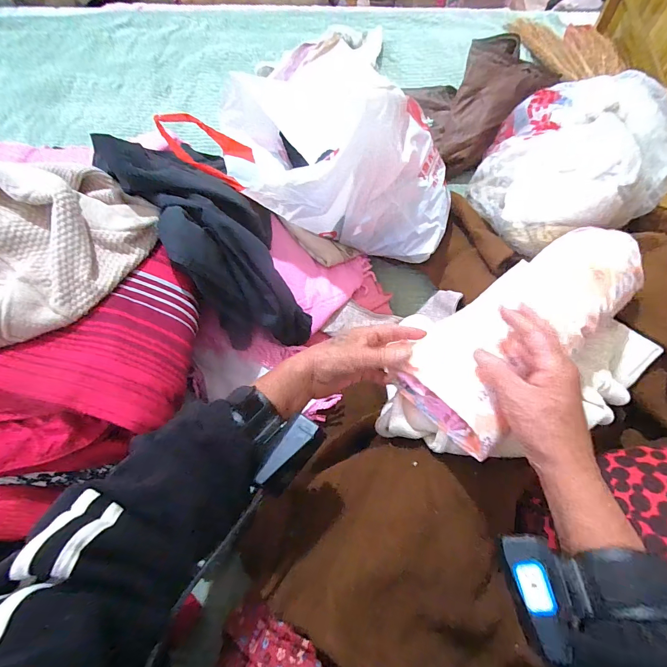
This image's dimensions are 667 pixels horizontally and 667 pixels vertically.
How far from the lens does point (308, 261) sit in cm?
58.2

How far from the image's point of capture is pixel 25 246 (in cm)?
36.6

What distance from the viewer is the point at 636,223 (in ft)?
1.905

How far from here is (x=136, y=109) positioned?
89.7 centimetres

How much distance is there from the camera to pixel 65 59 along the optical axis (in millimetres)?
968

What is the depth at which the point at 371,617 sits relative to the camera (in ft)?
1.048

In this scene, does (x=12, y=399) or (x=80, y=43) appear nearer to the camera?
(x=12, y=399)

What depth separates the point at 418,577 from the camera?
339 mm

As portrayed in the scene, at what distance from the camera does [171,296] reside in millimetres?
417

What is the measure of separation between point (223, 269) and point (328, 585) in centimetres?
34.4

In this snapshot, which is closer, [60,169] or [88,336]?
[88,336]

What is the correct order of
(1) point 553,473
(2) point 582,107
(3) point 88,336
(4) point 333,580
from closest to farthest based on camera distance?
(1) point 553,473, (4) point 333,580, (3) point 88,336, (2) point 582,107

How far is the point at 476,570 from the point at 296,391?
26.6 centimetres

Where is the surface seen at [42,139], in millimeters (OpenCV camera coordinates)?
(-674, -450, 831)

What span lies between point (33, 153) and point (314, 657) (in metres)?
0.809

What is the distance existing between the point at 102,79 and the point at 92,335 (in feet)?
3.089

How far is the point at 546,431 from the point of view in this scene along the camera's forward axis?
0.262 metres

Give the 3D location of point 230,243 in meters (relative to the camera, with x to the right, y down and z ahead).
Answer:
(-0.122, -0.106, 0.421)

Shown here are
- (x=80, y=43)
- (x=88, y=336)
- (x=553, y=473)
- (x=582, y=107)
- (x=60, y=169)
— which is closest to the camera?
(x=553, y=473)

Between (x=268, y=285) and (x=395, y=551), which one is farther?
(x=268, y=285)

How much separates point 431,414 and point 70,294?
1.292 feet

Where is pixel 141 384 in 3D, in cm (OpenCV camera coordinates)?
(-19.5, 5.2, 36.5)

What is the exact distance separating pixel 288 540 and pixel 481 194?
1.891 ft
